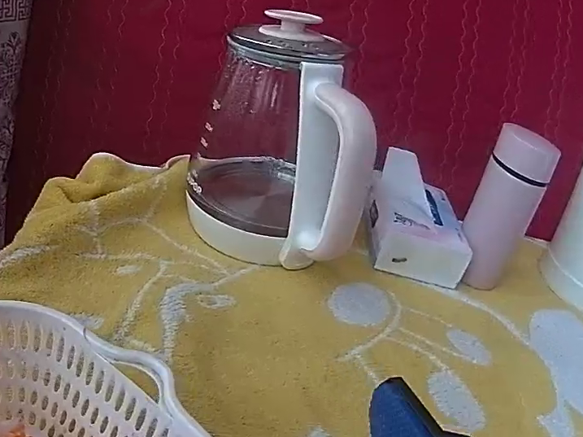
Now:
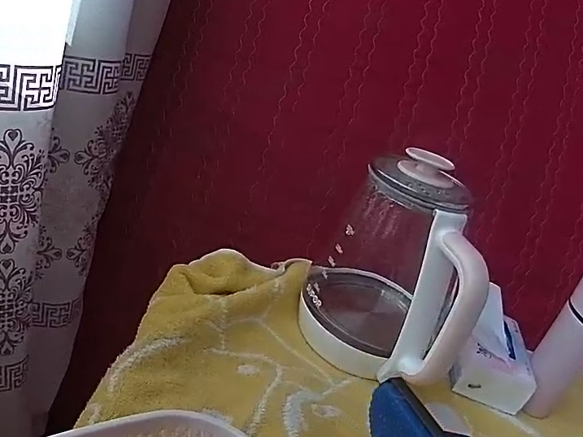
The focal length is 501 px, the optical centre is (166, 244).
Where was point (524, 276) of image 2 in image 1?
[456, 153]
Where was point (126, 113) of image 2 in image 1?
[14, 54]
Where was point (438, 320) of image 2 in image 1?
[330, 183]
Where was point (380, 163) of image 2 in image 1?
[241, 30]
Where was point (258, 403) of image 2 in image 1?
[133, 300]
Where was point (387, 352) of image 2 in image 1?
[284, 231]
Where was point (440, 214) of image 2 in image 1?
[308, 66]
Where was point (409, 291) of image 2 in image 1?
[294, 161]
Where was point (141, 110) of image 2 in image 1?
[31, 49]
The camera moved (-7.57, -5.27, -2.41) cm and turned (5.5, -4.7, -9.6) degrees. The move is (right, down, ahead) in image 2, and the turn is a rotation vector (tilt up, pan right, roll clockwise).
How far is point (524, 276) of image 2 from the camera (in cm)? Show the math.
In image 1: (456, 153)
Lens distortion: too large to triangulate
Estimated depth ≈ 73.5 cm
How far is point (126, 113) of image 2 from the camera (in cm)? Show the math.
In image 1: (14, 54)
Lens distortion: too large to triangulate
Estimated depth ≈ 89.3 cm
